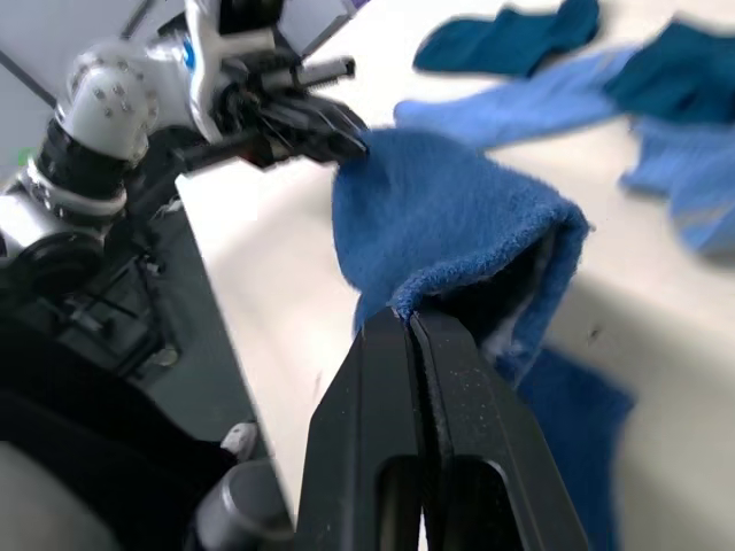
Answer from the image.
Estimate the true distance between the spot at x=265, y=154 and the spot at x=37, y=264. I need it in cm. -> Around 18.8 cm, point to point.
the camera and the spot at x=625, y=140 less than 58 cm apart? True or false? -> True
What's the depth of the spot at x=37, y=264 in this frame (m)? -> 0.308 m or so.
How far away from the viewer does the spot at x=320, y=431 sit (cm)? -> I'd estimate 6.2 cm.
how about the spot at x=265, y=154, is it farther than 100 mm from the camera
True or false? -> True
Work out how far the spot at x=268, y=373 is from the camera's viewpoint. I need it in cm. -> 29.7 cm or so.
